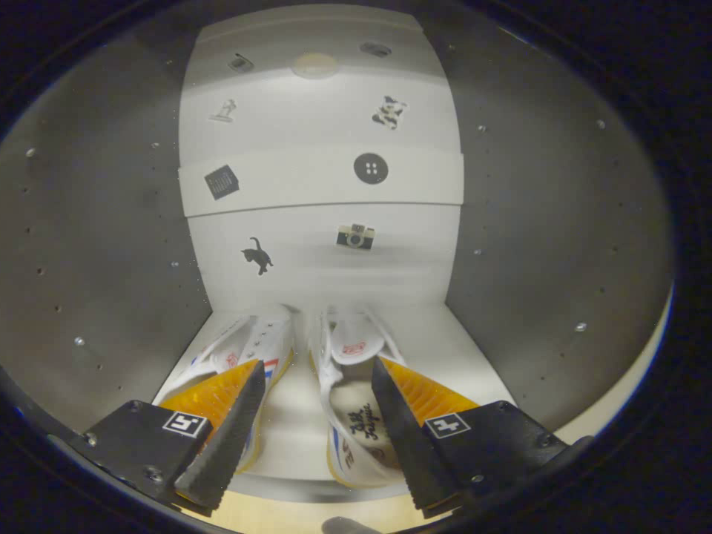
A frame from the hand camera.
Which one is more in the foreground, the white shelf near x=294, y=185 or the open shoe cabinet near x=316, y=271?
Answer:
The white shelf.
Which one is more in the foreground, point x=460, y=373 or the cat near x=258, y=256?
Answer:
Point x=460, y=373.
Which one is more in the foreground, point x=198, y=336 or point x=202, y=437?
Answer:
Point x=202, y=437.
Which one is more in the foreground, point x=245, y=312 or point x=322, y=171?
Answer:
Point x=322, y=171.
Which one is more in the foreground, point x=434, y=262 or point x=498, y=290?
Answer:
Point x=498, y=290.
